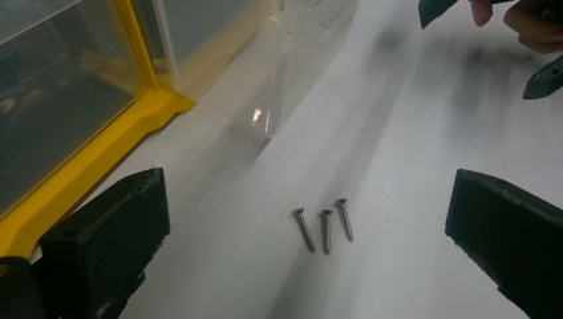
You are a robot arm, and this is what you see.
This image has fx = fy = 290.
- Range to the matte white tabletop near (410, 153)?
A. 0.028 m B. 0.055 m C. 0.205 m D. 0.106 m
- C
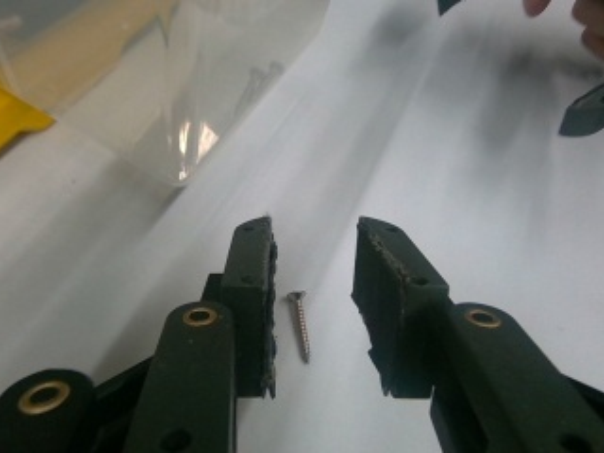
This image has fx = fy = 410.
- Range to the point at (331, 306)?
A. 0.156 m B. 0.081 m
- A
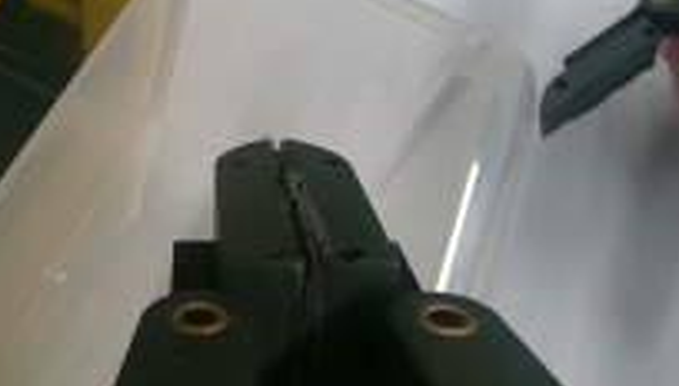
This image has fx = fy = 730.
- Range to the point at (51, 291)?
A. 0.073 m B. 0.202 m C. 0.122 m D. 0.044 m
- B
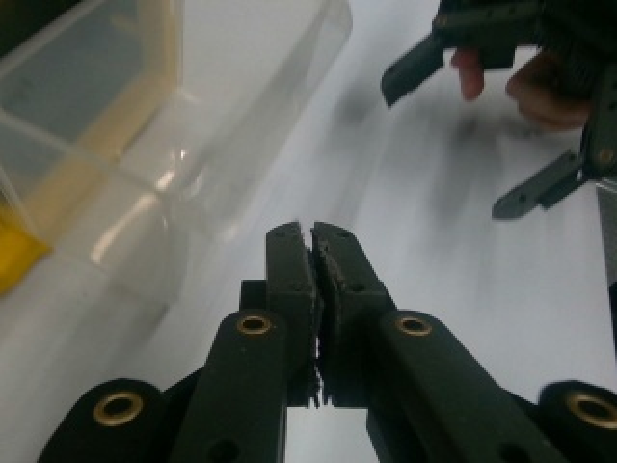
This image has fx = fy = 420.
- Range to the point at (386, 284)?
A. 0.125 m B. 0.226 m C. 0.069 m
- B
